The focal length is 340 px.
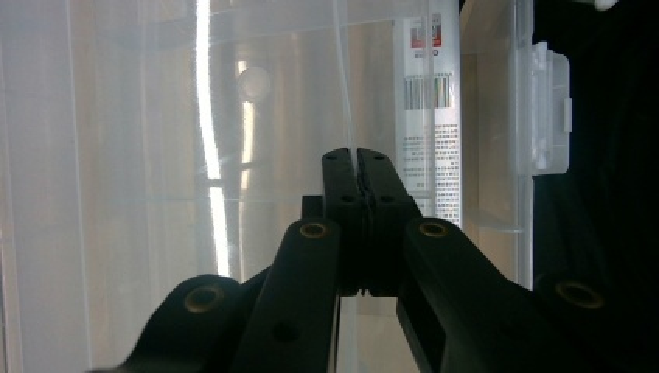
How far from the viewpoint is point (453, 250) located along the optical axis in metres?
0.069

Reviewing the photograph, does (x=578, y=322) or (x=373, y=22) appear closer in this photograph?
(x=578, y=322)

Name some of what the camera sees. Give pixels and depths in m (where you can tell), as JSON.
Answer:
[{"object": "white carton", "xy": [426, 117], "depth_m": 0.184}, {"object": "thin clear panel", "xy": [342, 70]}]

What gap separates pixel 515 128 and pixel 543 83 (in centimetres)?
2.4

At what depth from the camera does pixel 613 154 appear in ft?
0.850

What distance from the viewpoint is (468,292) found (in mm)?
58

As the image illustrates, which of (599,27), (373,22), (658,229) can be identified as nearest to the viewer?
(373,22)

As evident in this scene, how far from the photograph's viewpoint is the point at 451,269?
6.4 centimetres

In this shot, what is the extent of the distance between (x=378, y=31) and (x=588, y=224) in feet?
0.832

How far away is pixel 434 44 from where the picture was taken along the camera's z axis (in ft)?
0.593

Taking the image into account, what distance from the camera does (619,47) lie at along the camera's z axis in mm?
259

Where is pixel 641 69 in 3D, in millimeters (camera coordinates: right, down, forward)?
(228, -85, 244)

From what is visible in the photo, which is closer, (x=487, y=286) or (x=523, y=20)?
(x=487, y=286)

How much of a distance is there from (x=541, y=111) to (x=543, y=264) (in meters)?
0.211

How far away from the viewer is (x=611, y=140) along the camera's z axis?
258 mm

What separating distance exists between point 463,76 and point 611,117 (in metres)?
0.117

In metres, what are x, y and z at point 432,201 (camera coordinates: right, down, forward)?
(0.058, 0.008, 0.185)

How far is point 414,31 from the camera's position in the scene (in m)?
0.183
